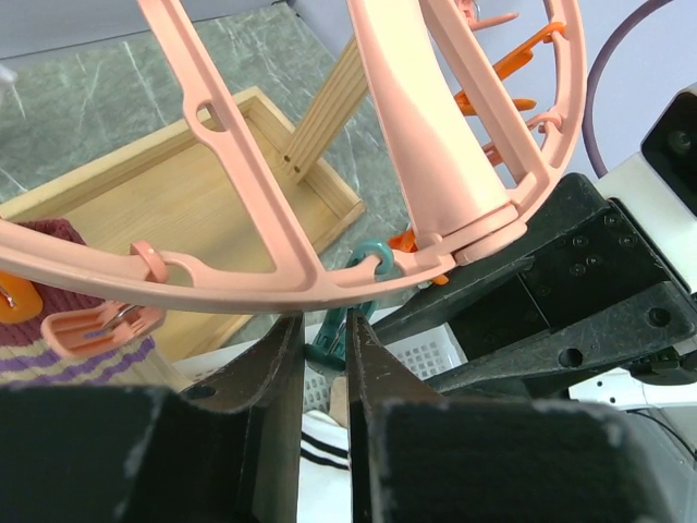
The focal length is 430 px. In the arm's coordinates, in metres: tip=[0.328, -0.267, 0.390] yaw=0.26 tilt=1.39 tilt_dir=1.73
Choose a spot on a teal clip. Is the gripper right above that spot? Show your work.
Teal clip: at (325, 351)
Where the gripper would land: (330, 314)
Gap right in the image ≈ 0.000 m
Gap up in the image ≈ -0.011 m
Image right, in the arm's axes = (cos(yaw), sin(yaw)) = (cos(0.26), sin(0.26)) = (0.966, 0.257)
Image up, in the arm's axes = (-sin(yaw), cos(yaw)) = (-0.257, 0.966)
Move = gap right * image right + gap up * image up = 0.000 * (0.966, 0.257) + (-0.011) * (-0.257, 0.966) = (0.003, -0.011) m
Target = tip + move = (0.328, -0.267) + (0.003, -0.011) = (0.331, -0.278) m
Distance to move = sqrt(0.003^2 + (-0.011)^2) = 0.011 m
Lined up (within 0.02 m)? 0.011 < 0.02, so yes
